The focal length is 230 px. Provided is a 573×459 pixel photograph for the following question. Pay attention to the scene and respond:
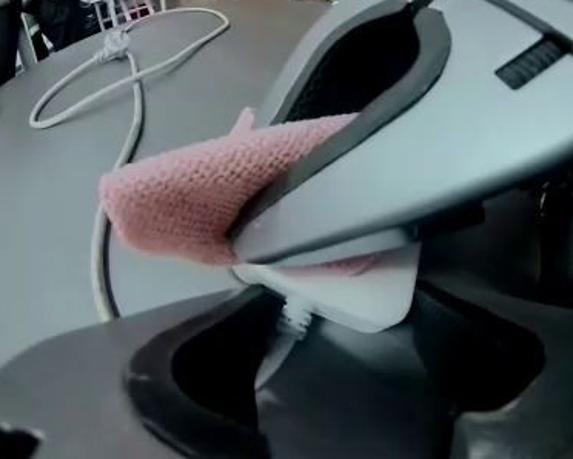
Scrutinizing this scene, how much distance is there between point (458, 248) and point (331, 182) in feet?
0.377

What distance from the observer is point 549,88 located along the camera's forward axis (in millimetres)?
22

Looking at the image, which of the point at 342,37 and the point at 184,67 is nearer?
the point at 342,37

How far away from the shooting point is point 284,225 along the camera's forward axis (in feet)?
0.244

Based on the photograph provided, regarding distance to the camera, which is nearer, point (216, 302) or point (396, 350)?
point (216, 302)

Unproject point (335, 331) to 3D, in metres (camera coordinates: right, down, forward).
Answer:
(0.021, 0.049, 0.110)

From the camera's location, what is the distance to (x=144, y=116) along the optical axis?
0.623ft

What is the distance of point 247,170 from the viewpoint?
0.072 m

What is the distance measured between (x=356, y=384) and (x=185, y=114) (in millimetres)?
226

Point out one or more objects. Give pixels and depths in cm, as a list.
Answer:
- power strip (345,287): 10.1 cm
- cloth (193,196): 7.0 cm

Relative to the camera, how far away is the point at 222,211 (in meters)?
0.081

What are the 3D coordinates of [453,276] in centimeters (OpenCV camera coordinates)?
(9.4, 3.2, 11.6)

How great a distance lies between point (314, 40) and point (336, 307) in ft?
0.359

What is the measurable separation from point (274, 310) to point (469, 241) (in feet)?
0.409

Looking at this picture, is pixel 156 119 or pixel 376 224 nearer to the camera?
pixel 376 224

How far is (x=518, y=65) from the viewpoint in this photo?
2.5 centimetres

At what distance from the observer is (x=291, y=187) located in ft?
0.236

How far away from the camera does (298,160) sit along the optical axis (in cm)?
7.4
